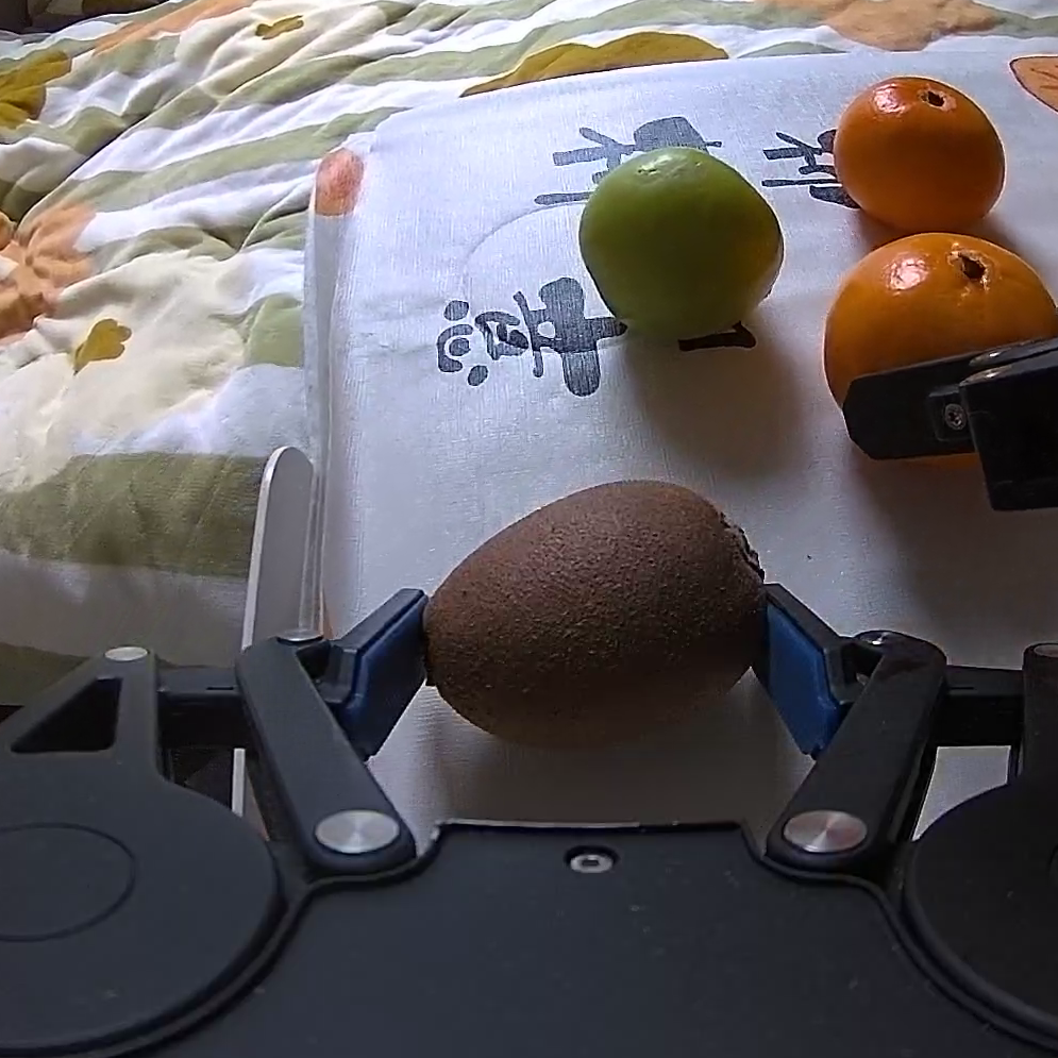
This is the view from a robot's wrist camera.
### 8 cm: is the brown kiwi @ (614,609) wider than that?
No.

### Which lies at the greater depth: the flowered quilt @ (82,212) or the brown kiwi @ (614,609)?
The flowered quilt.

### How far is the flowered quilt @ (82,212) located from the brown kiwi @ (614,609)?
80.9 cm.

